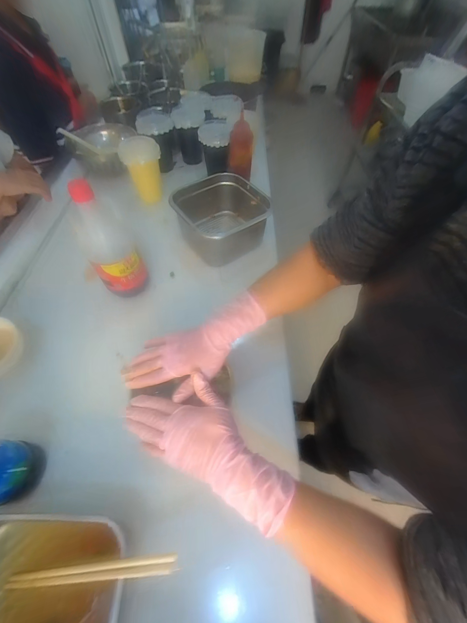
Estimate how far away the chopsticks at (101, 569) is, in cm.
25.5
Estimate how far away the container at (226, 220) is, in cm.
57.0
